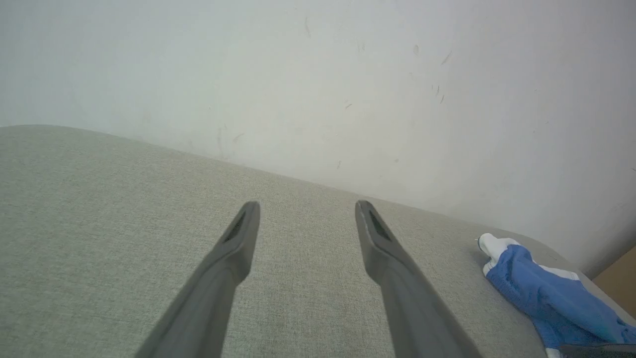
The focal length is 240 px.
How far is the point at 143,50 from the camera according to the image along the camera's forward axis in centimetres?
43.1

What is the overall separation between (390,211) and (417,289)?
366 mm

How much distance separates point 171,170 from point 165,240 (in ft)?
0.454

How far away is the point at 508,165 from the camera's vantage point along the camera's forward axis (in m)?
0.591

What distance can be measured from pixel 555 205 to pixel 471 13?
23.64 inches

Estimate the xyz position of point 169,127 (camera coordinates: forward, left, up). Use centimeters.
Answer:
(50.5, 29.9, 9.6)

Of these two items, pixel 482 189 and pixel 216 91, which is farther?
pixel 482 189

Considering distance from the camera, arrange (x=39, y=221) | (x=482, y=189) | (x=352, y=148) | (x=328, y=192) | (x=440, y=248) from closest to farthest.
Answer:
(x=39, y=221) < (x=440, y=248) < (x=328, y=192) < (x=352, y=148) < (x=482, y=189)

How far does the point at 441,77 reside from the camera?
479mm

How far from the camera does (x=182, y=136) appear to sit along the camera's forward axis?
517mm

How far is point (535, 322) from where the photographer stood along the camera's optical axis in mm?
265

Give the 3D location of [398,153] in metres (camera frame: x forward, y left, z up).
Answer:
(0.559, -0.191, 0.045)

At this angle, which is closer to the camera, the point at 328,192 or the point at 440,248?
the point at 440,248

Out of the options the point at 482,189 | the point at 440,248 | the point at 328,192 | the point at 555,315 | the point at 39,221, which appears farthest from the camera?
the point at 482,189

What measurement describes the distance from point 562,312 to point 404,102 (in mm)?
396

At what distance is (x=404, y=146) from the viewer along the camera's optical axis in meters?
0.550

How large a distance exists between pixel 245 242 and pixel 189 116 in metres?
0.492

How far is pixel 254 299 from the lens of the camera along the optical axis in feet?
0.643

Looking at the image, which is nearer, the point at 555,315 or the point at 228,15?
the point at 555,315

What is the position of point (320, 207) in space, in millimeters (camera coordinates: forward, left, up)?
(351, -9, -48)

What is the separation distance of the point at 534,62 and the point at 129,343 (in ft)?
2.369

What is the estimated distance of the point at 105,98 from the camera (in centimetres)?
46.9

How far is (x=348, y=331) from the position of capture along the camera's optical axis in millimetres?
196
